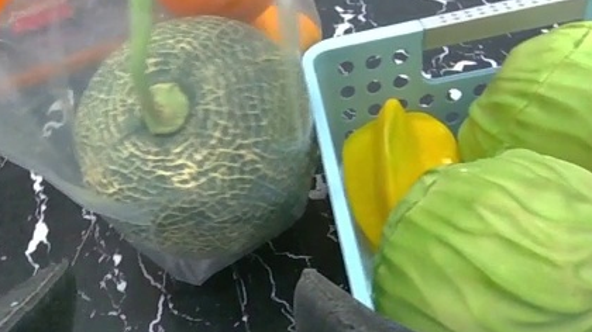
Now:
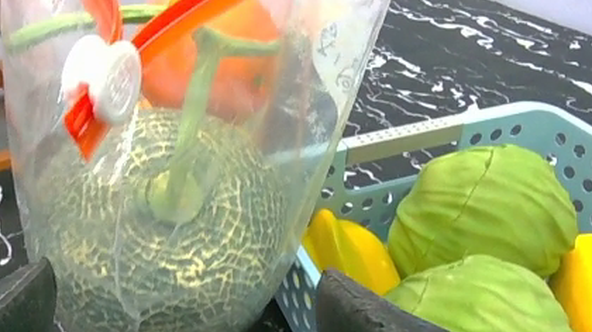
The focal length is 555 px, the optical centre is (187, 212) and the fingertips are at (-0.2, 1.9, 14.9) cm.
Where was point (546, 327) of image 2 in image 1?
[559, 232]
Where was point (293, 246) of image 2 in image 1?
[305, 135]
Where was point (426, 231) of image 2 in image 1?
[490, 124]
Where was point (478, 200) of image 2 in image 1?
[552, 87]
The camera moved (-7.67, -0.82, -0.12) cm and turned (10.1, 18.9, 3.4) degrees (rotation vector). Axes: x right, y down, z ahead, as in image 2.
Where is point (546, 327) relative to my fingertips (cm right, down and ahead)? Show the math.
In image 1: (559, 232)
Lens distortion: small
Corrected for the turn = (559, 232) rotated by (-10.1, -18.9, -3.4) degrees = (342, 308)
Disparity in x = 342 − 546 = -204 px
Pixels from centre = 342 − 187 = 155 px
Depth = (focal length × move right − pixels from centre × move ahead) / disparity = (555 × (-7.67) − 155 × (-0.12)) / (-204) = (-4256.85 − (-18.6)) / (-204) = -4238.25 / (-204) = 20.8 cm
Right of the camera ≈ 13.7 cm
Down from the camera ≈ 4.4 cm
Offset = (right, down, depth) − fingertips = (13.7, 4.4, 20.8) − (-0.2, 1.9, 14.9) = (13.9, 2.5, 5.9) cm
Between the fingers? no
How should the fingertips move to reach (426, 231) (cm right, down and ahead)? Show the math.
In image 1: (490, 124)
Lens distortion: small
Corrected for the turn = (490, 124) rotated by (-10.1, -18.9, -3.4) degrees = (277, 217)
Disparity in x = 277 − 426 = -149 px
Pixels from centre = 277 − 187 = 90 px
Depth = (focal length × move right − pixels from centre × move ahead) / disparity = (555 × (-7.67) − 90 × (-0.12)) / (-149) = (-4256.85 − (-10.8)) / (-149) = -4246.05 / (-149) = 28.5 cm
Right of the camera = (x − centre x) × depth / focal length = (426 − 187) × 28.5 / 555 = 12.3 cm
Down from the camera = (y − centre y) × depth / focal length = (231 − 212) × 28.5 / 555 = 1.0 cm
Offset = (right, down, depth) − fingertips = (12.3, 1.0, 28.5) − (-0.2, 1.9, 14.9) = (12.5, -0.9, 13.6) cm
Between the fingers? no
